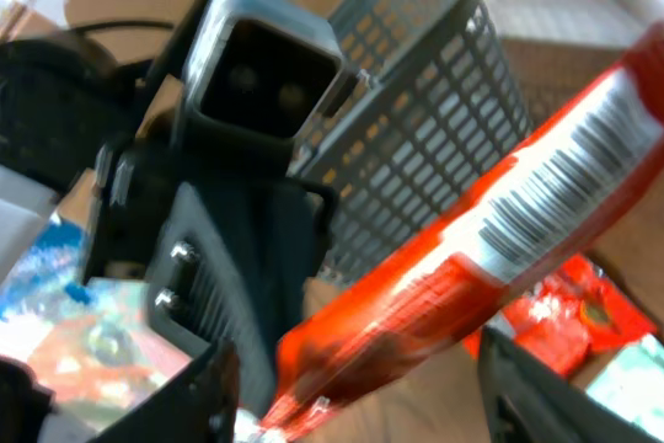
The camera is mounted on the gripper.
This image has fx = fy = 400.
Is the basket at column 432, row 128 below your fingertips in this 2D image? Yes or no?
No.

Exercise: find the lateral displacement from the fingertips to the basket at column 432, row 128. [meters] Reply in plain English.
Roughly 0.090 metres to the right.

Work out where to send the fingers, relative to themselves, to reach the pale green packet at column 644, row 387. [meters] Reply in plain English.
Looks like 0.244 metres to the right, 0.190 metres down and 0.169 metres forward.

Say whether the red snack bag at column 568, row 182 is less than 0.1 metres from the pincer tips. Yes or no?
yes

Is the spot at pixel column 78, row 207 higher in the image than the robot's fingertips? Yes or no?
Yes.

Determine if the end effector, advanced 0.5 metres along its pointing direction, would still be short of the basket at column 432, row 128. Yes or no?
no

